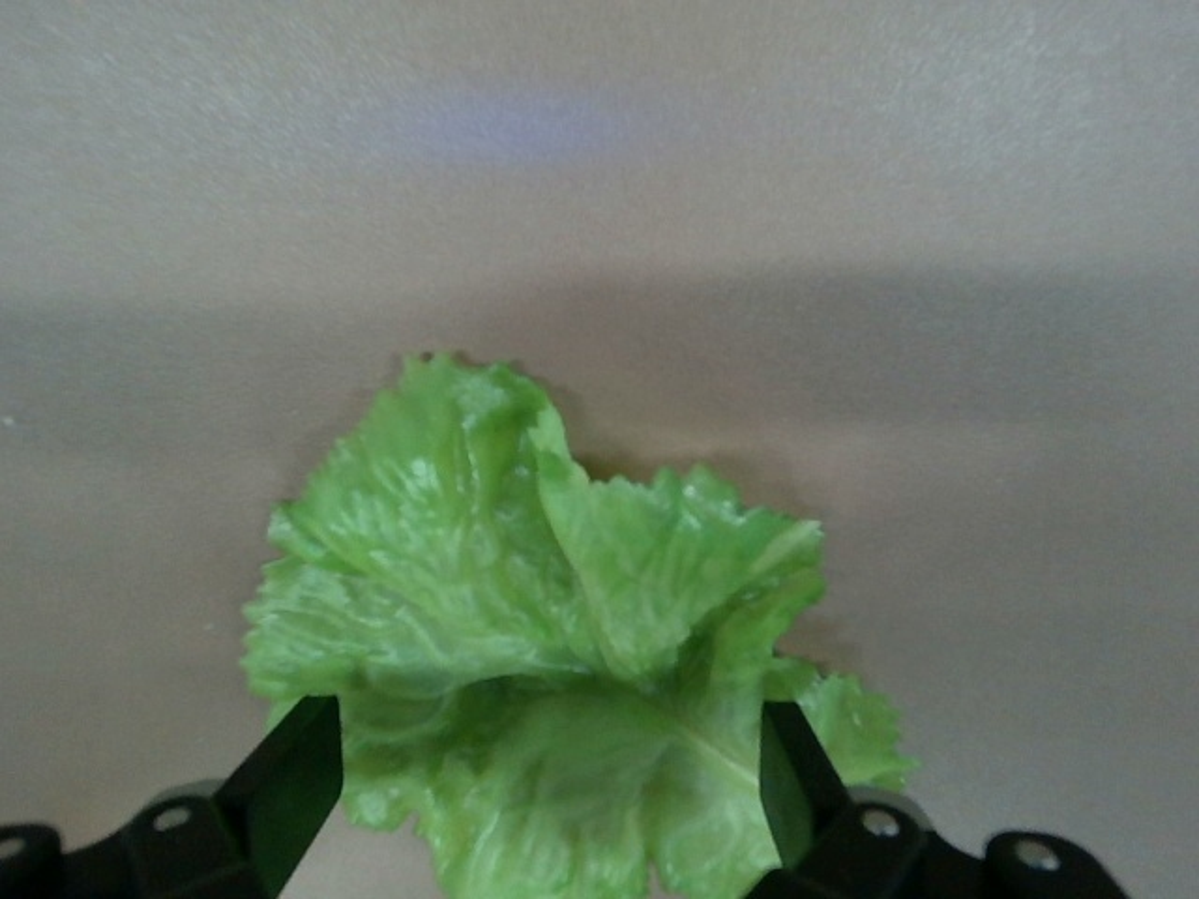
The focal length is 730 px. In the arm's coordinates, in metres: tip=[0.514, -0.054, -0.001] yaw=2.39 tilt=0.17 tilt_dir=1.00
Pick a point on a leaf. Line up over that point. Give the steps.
Leaf: pixel (562, 635)
Spot straight below the gripper: (556, 716)
Gap right in the picture ≈ 0.002 m
Gap up in the picture ≈ 0.024 m
Picture right, in the arm's axes = (cos(yaw), sin(yaw)) = (cos(2.39), sin(2.39)) = (-0.731, 0.683)
Picture up, in the arm's axes = (-sin(yaw), cos(yaw)) = (-0.683, -0.731)
Move = gap right · picture right + gap up · picture up = 0.002 · (-0.731, 0.683) + 0.024 · (-0.683, -0.731) = (-0.018, -0.016) m
Target = tip + move = (0.514, -0.054) + (-0.018, -0.016) = (0.496, -0.070) m
Distance to move = √((-0.018)² + (-0.016)²) = 0.024 m
Already lined up (within 0.02 m)? 0.024 ≥ 0.02, so no
